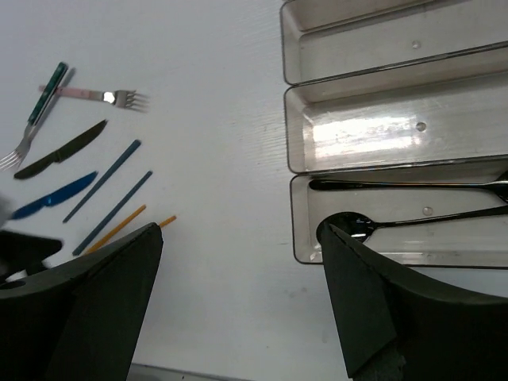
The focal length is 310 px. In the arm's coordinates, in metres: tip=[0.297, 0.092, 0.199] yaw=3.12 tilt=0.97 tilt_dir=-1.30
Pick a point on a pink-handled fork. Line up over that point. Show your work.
Pink-handled fork: at (96, 95)
Going straight down, the gripper lands at: (319, 215)
Gap right in the image ≈ -0.314 m
Gap up in the image ≈ 0.163 m
Image right, in the arm's axes = (cos(yaw), sin(yaw)) = (cos(3.12), sin(3.12)) = (-1.000, 0.022)
Image up, in the arm's axes = (-sin(yaw), cos(yaw)) = (-0.022, -1.000)
Move = gap right × image right + gap up × image up = -0.314 × (-1.000, 0.022) + 0.163 × (-0.022, -1.000) = (0.310, -0.170) m
Target = tip + move = (0.297, 0.092) + (0.310, -0.170) = (0.607, -0.078) m
Distance to move = √(0.310² + (-0.170)²) = 0.354 m
Already lined up (within 0.02 m)? 0.354 ≥ 0.02, so no
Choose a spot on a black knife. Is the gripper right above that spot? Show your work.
Black knife: at (64, 150)
Going straight down, the gripper lands at: (319, 215)
Gap right in the image ≈ -0.383 m
Gap up in the image ≈ 0.090 m
Image right, in the arm's axes = (cos(yaw), sin(yaw)) = (cos(3.12), sin(3.12)) = (-1.000, 0.022)
Image up, in the arm's axes = (-sin(yaw), cos(yaw)) = (-0.022, -1.000)
Move = gap right × image right + gap up × image up = -0.383 × (-1.000, 0.022) + 0.090 × (-0.022, -1.000) = (0.381, -0.098) m
Target = tip + move = (0.297, 0.092) + (0.381, -0.098) = (0.678, -0.006) m
Distance to move = √(0.381² + (-0.098)²) = 0.393 m
Lined up (within 0.02 m)? 0.393 ≥ 0.02, so no
